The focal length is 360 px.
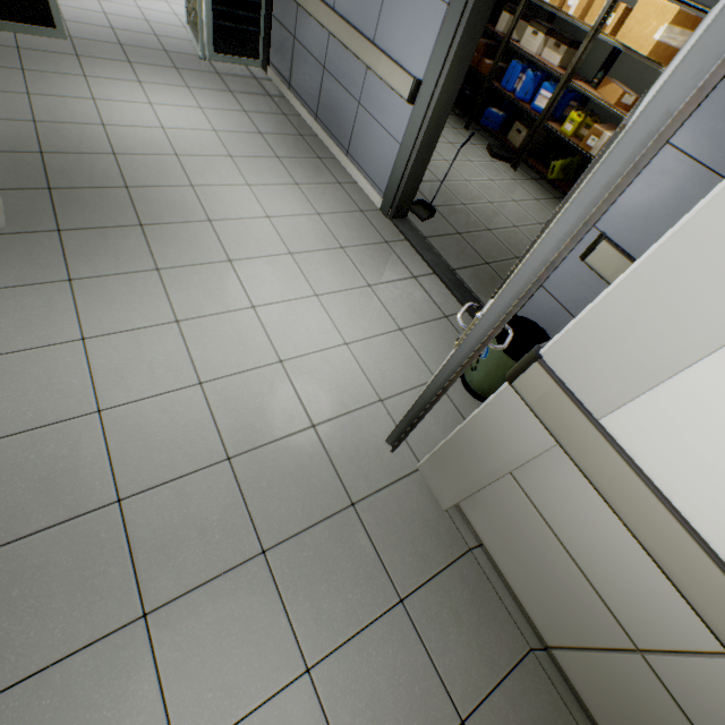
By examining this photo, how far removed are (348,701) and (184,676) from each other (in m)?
0.66

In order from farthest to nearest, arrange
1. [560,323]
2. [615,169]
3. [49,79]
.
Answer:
[49,79]
[560,323]
[615,169]

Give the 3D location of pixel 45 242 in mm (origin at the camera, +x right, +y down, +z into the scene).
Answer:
(-2105, -795, 2410)

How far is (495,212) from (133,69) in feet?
15.0

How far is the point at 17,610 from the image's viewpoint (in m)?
1.38

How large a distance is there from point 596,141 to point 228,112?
4563 mm

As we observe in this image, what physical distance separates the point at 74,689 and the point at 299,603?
32.7 inches

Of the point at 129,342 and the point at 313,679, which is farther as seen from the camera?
the point at 129,342

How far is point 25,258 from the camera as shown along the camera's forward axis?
7.54ft

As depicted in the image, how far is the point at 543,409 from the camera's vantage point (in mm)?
1347

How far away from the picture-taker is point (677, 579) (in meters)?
1.11

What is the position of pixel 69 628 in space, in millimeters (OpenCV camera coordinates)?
(-1127, 1023, 1396)

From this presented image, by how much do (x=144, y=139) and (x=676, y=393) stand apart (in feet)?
14.3

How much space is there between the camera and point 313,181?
380cm

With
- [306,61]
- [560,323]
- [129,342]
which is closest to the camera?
[129,342]

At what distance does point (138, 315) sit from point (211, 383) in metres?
0.68

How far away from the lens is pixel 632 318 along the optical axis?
3.43 feet

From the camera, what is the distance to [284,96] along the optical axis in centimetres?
487

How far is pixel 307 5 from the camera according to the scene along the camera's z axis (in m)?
3.90

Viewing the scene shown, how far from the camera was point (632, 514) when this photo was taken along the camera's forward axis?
1.17 metres

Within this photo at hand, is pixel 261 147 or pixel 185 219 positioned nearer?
pixel 185 219

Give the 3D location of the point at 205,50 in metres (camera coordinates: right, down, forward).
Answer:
(-2.18, -4.34, 5.04)

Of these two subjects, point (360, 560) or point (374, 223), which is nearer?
point (360, 560)
